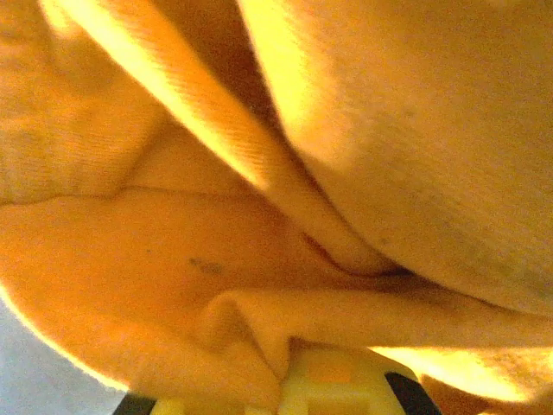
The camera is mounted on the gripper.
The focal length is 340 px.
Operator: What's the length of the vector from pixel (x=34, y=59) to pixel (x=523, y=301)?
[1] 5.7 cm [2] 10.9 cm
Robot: [2]
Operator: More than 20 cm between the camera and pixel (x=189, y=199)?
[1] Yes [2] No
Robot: [2]
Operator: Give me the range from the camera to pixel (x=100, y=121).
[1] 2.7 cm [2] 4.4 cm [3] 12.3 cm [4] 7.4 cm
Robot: [4]
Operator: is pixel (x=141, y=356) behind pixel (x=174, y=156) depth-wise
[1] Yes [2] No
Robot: [2]
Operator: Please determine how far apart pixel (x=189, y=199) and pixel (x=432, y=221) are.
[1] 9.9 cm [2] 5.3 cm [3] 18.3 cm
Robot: [2]
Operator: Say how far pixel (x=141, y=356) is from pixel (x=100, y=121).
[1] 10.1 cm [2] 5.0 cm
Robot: [2]
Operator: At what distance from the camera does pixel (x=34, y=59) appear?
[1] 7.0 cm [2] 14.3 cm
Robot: [1]
